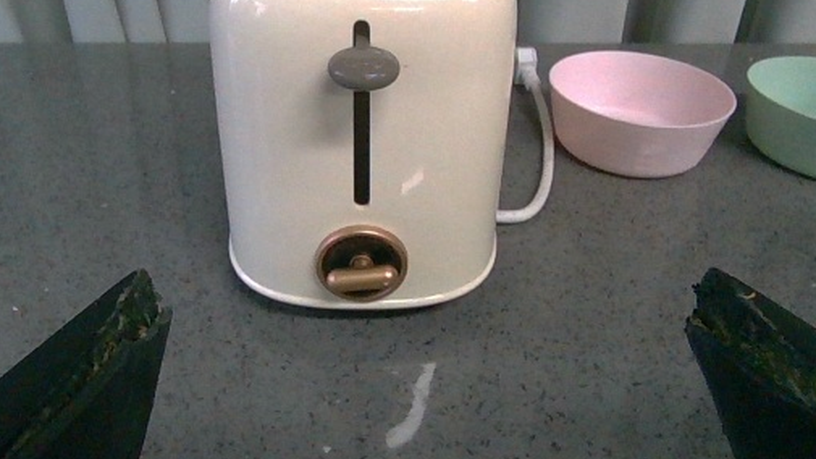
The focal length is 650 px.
How far away from the viewer does the toaster sit? Measure in centimeters.
Answer: 21.5cm.
With 78cm more along my pointing direction, would I still be short of the shallow pink bowl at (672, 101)?
Answer: No.
How far left/right must the TCP travel to sit in line with the toaster? Measure in centimeters.
Answer: Left 0.7cm.
Right or left: which way to slide the gripper toward the shallow pink bowl?
Answer: Right.
